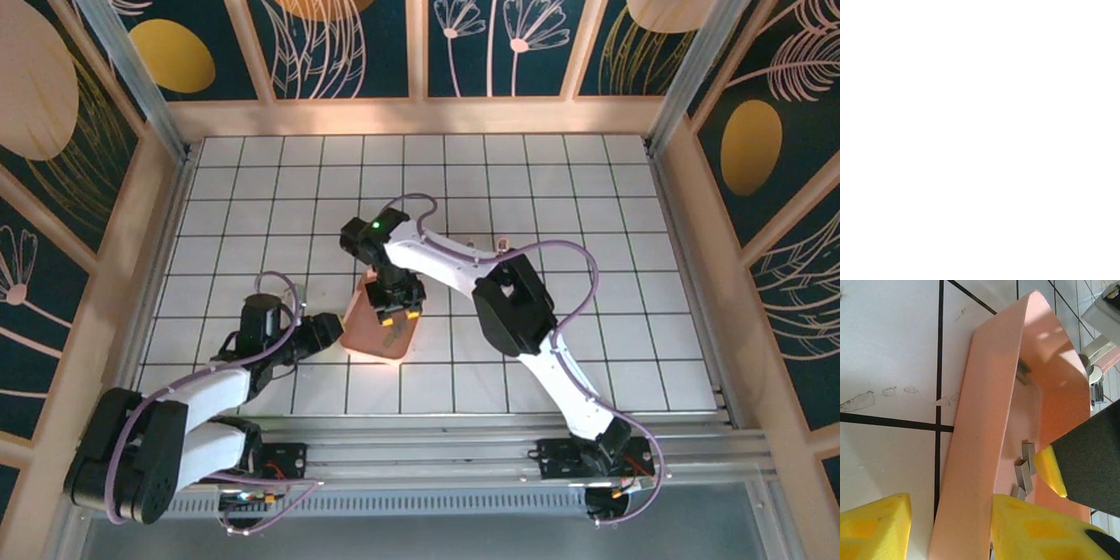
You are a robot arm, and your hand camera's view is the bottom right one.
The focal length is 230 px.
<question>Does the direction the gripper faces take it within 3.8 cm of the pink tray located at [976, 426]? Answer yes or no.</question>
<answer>Yes.</answer>
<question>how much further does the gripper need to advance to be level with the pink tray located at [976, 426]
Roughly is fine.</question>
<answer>It's 4 cm.</answer>
